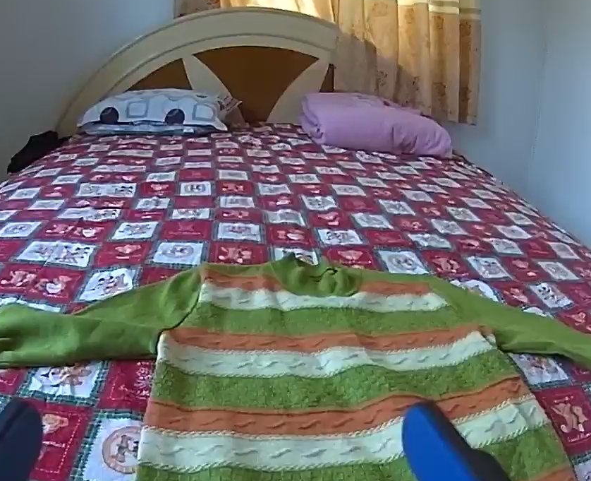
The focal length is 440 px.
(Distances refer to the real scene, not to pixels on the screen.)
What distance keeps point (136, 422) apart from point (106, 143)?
1334mm

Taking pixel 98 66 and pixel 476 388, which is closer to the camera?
pixel 476 388

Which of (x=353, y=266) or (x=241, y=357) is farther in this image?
(x=353, y=266)

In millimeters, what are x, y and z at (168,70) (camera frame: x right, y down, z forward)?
(-549, -788, 1817)

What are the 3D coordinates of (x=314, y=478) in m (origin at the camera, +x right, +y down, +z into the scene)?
(0.022, 0.191, 0.314)

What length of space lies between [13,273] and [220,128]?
110.2 centimetres

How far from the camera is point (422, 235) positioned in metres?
0.847

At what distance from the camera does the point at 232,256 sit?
665mm

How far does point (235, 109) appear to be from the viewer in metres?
1.869

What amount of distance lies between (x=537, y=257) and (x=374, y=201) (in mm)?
403

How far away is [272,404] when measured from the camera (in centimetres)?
39.2

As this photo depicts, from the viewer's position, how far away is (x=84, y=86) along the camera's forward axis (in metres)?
1.780

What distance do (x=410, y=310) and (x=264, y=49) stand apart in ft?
5.271

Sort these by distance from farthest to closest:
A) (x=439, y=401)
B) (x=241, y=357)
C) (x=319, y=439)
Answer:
(x=241, y=357)
(x=439, y=401)
(x=319, y=439)

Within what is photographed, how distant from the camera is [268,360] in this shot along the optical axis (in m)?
0.451

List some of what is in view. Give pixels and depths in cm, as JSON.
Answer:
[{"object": "bed", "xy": [231, 208], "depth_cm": 87.8}, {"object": "striped sweater", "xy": [302, 434], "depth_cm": 35.8}]

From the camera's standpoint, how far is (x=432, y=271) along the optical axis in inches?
27.51

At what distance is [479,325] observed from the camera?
524 mm
